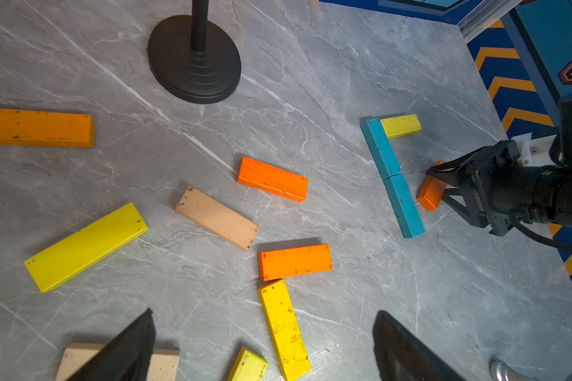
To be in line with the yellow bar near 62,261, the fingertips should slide seventeen centimetres to the left.
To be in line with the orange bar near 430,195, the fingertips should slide twenty-seven centimetres to the right.
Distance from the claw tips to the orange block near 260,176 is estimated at nineteen centimetres.
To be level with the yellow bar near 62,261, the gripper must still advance nine centimetres.
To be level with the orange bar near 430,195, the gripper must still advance twenty-six centimetres.
